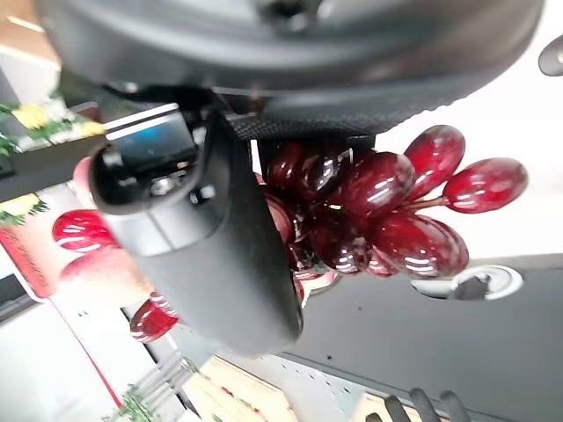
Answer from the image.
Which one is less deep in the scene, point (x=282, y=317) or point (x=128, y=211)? That's point (x=128, y=211).
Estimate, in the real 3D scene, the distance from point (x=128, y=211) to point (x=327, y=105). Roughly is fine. The distance is about 45 mm.
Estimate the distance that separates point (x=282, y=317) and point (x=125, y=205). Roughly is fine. Around 50 mm.
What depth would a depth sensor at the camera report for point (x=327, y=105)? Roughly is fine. 58 mm.
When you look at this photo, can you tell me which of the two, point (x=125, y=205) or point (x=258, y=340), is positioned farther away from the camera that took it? Point (x=258, y=340).
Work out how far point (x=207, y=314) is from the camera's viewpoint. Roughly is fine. Roughly 64 mm.
